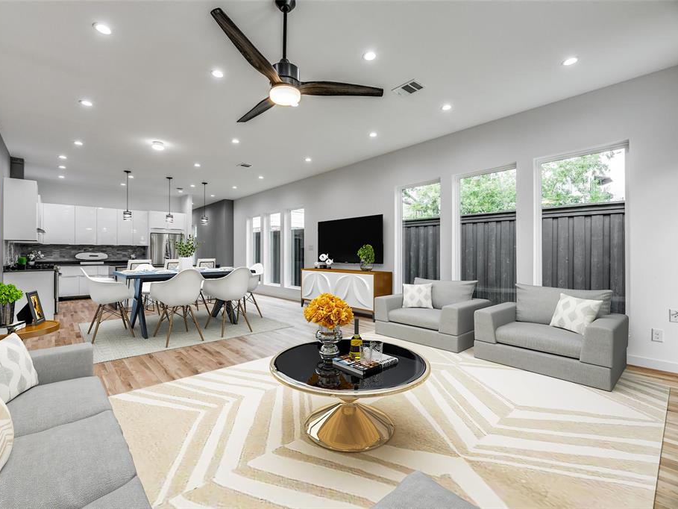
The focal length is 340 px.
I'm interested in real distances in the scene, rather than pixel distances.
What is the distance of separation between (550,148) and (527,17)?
1.89 m

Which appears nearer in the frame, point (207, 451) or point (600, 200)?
point (207, 451)

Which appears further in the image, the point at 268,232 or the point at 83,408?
the point at 268,232

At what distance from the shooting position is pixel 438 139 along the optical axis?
5.11 meters

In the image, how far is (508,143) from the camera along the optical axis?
4.39 meters

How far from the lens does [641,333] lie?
3446mm

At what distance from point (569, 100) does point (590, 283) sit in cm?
206

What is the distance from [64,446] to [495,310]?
3.52 m

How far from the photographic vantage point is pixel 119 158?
5922 mm

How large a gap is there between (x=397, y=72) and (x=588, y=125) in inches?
87.1

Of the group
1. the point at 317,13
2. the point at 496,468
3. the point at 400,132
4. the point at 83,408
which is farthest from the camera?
the point at 400,132

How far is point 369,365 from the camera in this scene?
6.58 ft

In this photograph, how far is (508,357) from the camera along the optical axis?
10.9 ft

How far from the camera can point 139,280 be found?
4.17 meters

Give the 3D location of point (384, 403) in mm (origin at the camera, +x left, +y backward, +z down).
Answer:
(-328, -2492, 1089)

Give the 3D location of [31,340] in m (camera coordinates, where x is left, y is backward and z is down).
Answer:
(3.87, -4.08, 1.08)

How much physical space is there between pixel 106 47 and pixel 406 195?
14.2 ft

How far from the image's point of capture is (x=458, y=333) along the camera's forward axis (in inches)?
146

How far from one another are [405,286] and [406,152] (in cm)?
234

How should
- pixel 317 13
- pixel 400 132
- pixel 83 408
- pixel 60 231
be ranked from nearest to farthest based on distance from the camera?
pixel 83 408 → pixel 317 13 → pixel 400 132 → pixel 60 231

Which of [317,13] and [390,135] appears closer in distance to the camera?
[317,13]

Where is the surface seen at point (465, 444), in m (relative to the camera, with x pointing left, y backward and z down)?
(-0.73, -1.99, 1.10)

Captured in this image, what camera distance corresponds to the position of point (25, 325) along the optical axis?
2.28m
